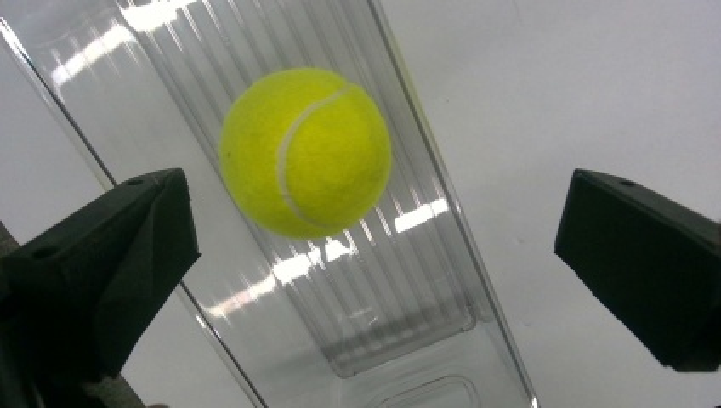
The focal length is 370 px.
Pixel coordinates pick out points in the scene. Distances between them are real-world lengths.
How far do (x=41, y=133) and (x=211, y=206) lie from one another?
8.7 centimetres

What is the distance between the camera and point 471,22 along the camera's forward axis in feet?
0.556

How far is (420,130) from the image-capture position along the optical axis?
18.2cm

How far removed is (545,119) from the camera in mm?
183

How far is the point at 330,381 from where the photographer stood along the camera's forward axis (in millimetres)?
223

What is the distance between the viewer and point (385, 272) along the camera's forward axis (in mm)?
203

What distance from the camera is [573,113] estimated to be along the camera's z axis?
0.183 m

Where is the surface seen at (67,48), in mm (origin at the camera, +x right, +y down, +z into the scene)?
(-133, -71, 166)

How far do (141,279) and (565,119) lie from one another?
19.3 cm

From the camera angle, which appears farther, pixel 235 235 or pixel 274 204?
pixel 235 235

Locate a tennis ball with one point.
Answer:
(303, 153)

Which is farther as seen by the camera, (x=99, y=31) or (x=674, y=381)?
(x=674, y=381)

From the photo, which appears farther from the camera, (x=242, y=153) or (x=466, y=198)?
(x=466, y=198)

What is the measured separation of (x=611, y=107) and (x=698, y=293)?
15.4 centimetres

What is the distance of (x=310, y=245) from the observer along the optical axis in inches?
7.76

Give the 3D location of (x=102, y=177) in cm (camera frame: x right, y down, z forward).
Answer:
(-12.9, -1.3, 18.4)

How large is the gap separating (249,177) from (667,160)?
0.211m

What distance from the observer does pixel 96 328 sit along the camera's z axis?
5.8cm
